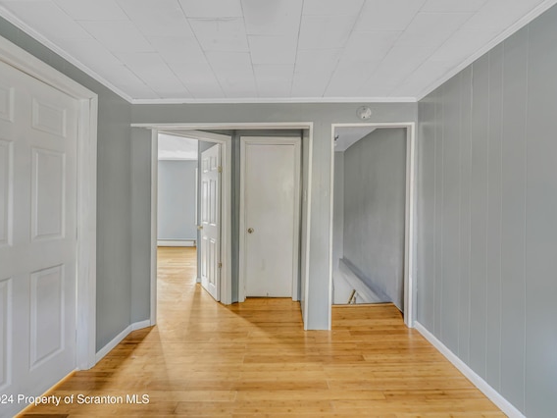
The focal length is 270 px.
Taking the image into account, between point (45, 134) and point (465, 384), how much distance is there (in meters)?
3.28

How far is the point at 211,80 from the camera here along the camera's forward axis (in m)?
2.26

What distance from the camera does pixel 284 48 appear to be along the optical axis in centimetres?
174

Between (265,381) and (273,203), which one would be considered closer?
(265,381)

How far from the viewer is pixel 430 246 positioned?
2358 mm

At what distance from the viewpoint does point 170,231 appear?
25.3ft

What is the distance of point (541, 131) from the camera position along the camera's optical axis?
1.31 meters

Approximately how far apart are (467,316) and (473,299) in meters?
0.16

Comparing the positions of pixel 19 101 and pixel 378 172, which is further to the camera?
pixel 378 172

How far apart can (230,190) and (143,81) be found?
1454 mm

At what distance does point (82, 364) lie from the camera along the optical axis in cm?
210

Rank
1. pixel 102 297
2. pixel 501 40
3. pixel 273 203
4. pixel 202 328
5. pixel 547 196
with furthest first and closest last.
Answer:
pixel 273 203 > pixel 202 328 > pixel 102 297 > pixel 501 40 > pixel 547 196

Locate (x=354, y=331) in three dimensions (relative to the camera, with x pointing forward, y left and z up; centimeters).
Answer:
(262, -76, -121)

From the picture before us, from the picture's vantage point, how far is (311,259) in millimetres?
2673

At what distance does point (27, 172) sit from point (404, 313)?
3.28 m

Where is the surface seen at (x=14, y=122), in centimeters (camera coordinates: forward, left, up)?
(161, 150, 49)

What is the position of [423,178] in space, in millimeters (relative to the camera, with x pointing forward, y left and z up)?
(2487, -1380, 292)

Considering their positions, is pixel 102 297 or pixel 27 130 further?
pixel 102 297

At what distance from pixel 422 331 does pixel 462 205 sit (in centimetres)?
133

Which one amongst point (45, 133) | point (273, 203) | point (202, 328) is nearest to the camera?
point (45, 133)

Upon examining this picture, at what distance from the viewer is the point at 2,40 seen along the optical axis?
1.46m

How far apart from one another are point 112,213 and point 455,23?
2829 millimetres

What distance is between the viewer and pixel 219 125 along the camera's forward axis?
2.69 meters
